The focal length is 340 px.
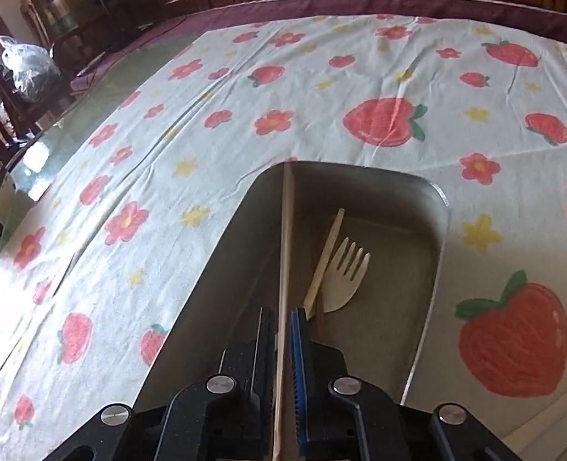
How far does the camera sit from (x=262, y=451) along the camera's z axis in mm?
65

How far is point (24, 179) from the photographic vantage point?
0.50m

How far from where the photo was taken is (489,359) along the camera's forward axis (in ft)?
0.53

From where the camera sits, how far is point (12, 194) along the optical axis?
0.47 meters

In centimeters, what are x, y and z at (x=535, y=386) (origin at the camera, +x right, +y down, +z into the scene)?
(14.6, 9.0, 14.0)

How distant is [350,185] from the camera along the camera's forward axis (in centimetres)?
21.2

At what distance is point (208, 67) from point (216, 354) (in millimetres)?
464

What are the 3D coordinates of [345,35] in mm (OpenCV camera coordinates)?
(93, -292, 443)

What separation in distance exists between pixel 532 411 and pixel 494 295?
79 millimetres

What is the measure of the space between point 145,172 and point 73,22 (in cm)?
160.8

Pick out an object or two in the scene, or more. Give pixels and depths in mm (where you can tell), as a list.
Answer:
- flowered cloth (229, 113): 385 mm
- pale fork (347, 275): 204 mm
- metal tray (440, 217): 179 mm
- thin wooden chopstick (284, 250)

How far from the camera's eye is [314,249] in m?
0.23

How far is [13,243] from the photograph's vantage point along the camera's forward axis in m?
0.38

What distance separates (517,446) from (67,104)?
6.361 ft

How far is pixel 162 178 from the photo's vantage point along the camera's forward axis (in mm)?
343

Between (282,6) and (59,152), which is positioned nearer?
(59,152)

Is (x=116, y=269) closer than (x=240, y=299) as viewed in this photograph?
No

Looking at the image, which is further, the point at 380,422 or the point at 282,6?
the point at 282,6
